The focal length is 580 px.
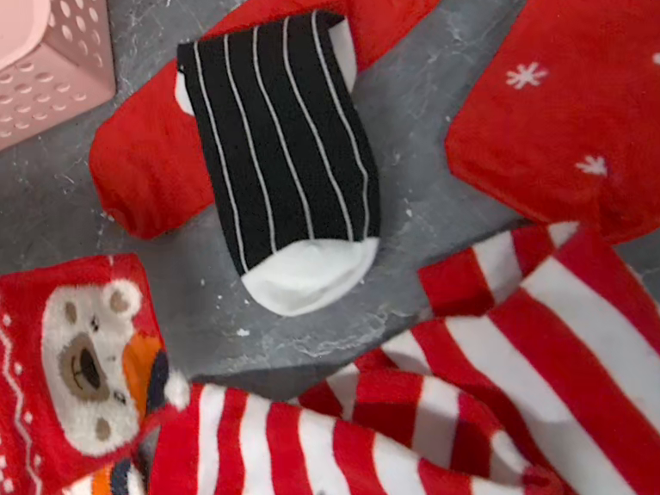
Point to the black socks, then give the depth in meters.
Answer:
(280, 161), 0.279 meters

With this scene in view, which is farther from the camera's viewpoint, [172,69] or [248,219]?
[172,69]

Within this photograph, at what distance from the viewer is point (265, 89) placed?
27.2cm

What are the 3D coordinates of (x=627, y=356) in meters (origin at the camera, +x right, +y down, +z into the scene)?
(0.086, 0.030, 0.230)

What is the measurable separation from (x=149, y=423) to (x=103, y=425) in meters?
0.023

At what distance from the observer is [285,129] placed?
275 mm

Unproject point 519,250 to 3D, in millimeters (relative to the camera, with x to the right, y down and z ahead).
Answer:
(66, -1, 261)

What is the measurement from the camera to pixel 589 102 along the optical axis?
0.256 meters

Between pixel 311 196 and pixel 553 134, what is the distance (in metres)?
0.093

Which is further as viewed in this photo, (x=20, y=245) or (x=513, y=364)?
(x=20, y=245)

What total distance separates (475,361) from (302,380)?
0.249 feet

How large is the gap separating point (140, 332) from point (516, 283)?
14.6 centimetres

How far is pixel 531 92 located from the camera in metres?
0.261

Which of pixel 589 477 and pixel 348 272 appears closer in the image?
pixel 589 477

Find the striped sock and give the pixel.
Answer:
(316, 483)

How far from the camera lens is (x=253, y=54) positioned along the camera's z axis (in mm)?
274

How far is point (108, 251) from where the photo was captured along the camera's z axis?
0.310m

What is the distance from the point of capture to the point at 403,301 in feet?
0.901

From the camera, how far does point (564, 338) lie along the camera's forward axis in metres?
0.231
